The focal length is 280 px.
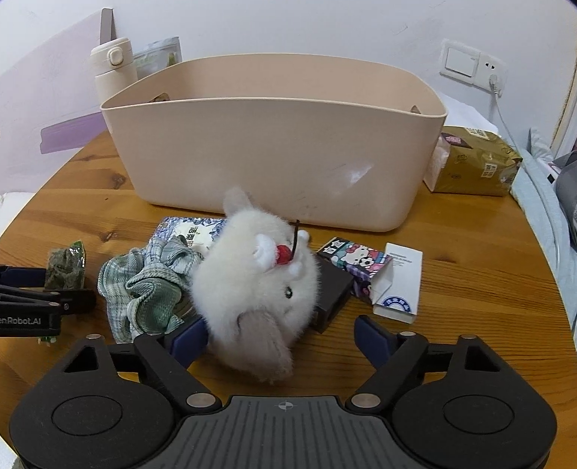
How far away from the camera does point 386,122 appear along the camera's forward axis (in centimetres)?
15.3

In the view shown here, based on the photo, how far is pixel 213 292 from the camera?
0.129 m

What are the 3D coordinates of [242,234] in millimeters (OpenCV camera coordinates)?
(-23, 0, 143)

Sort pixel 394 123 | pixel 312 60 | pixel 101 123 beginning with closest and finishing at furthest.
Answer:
pixel 394 123 < pixel 312 60 < pixel 101 123

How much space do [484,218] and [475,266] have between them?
8.5 cm

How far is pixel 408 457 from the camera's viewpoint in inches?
1.39

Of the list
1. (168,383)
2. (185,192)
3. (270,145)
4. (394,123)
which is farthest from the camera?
(185,192)

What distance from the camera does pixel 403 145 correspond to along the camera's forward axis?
16.4 centimetres

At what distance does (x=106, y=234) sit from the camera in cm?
24.5

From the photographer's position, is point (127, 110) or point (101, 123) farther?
point (101, 123)

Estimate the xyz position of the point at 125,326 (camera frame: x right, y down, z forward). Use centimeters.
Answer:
(-10.1, 5.5, 14.5)

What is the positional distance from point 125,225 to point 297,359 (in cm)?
21.4

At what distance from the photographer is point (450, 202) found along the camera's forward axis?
0.922 ft

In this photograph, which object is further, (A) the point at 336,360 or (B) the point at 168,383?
(A) the point at 336,360

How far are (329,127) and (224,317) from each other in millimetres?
124

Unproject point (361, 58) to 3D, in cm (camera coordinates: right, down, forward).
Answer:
(15.7, -37.9, 50.0)

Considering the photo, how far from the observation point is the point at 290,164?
191 mm

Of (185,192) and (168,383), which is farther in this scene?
(185,192)

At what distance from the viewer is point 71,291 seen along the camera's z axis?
0.505 feet

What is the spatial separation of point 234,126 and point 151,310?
0.124 meters

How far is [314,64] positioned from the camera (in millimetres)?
303

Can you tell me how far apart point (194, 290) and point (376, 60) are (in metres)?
0.588

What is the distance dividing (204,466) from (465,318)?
214 mm
